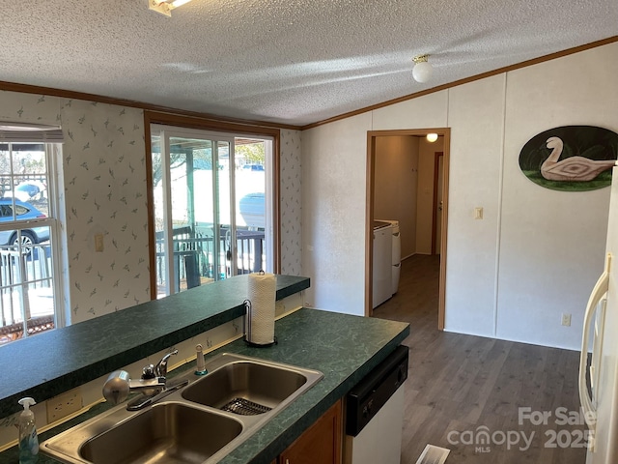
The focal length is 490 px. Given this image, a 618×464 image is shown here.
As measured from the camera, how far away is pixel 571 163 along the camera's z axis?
14.0ft

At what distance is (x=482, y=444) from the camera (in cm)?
294

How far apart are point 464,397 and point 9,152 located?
11.3 ft

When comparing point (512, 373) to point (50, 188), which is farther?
point (512, 373)

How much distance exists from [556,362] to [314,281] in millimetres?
2663

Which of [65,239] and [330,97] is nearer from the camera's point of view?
[65,239]

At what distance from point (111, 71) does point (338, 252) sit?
3.30 metres

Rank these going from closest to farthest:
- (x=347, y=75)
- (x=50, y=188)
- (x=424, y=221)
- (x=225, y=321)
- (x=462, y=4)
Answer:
(x=225, y=321) → (x=462, y=4) → (x=50, y=188) → (x=347, y=75) → (x=424, y=221)

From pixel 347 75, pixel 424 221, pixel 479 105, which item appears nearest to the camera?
pixel 347 75

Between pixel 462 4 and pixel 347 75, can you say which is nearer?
pixel 462 4

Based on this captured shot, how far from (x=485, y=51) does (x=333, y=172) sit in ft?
7.06

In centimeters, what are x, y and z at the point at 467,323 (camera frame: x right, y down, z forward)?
(158, 91, 486)

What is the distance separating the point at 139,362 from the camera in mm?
1729

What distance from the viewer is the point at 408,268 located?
319 inches

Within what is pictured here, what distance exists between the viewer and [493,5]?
278 centimetres

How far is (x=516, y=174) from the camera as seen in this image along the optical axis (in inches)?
177

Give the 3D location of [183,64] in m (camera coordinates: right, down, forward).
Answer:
(-0.74, -0.99, 2.88)

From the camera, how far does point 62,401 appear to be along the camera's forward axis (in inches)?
58.4

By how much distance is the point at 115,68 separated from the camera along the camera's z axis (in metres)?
2.79

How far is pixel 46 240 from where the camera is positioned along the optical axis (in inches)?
127

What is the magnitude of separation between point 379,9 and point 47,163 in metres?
2.29

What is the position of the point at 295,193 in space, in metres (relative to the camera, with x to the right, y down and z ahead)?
(-0.15, -0.44, 5.68)

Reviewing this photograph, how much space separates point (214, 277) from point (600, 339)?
11.3 ft
